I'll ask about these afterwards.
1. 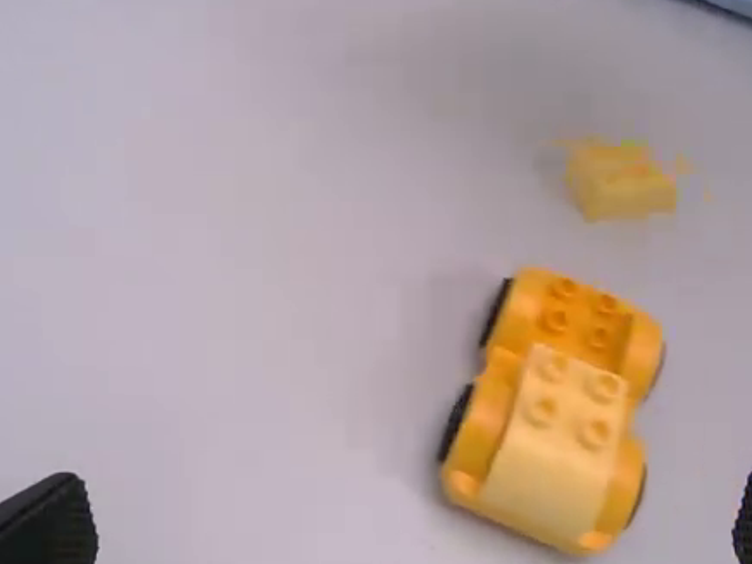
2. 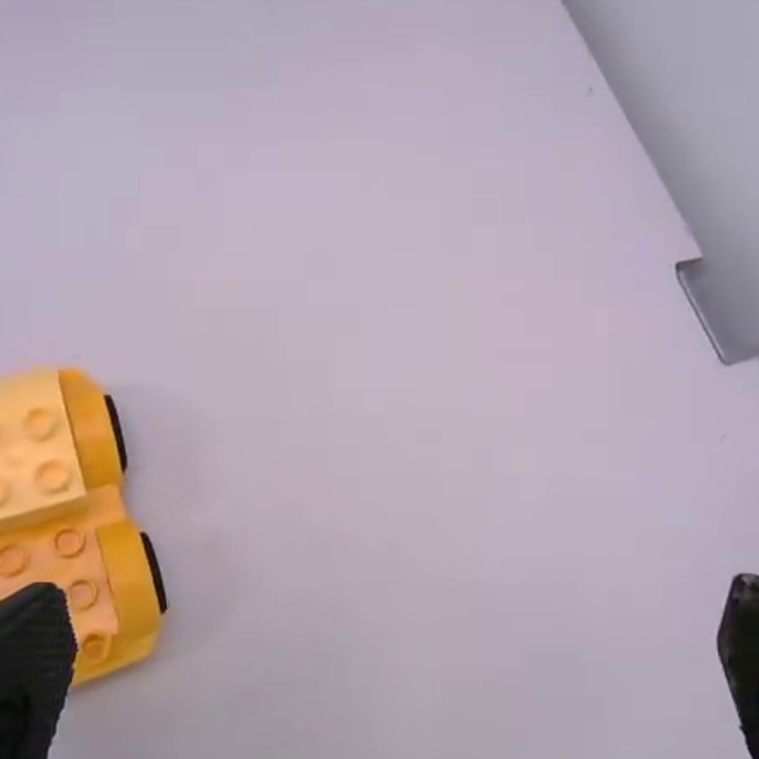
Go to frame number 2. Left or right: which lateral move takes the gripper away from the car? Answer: right
